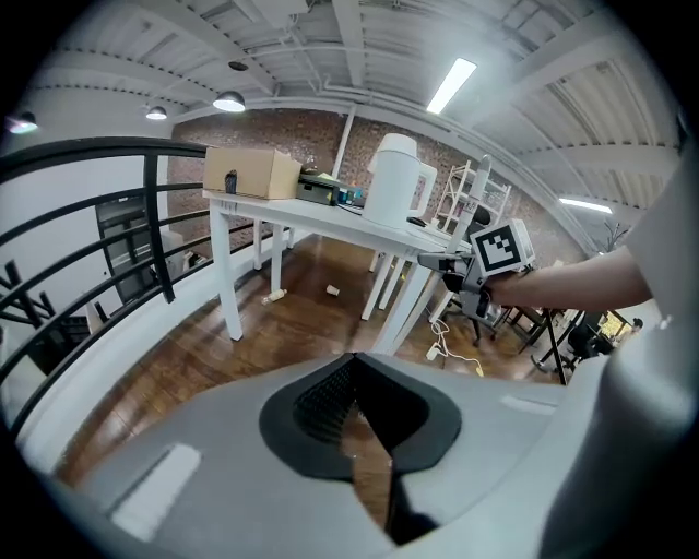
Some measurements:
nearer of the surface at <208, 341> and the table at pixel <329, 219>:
The table at pixel <329, 219>.
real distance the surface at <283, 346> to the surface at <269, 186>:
80.6 centimeters.
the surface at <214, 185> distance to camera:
37.8 centimeters.
